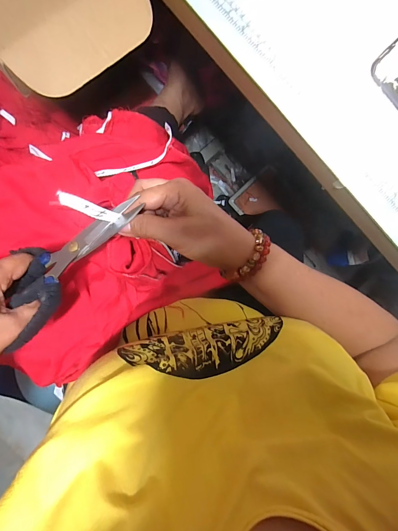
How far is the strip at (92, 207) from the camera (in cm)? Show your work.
Edge pixels: (56, 195), (116, 220)
Actual size ≈ 5.4 cm
Size in pixels = √((116 − 56)² + (220 − 195)²) = 65 px
Focal length ≈ 290 px
Depth = focal length × actual size ÷ size in pixels = 290 × 5.4 ÷ 65 = 24.1 cm
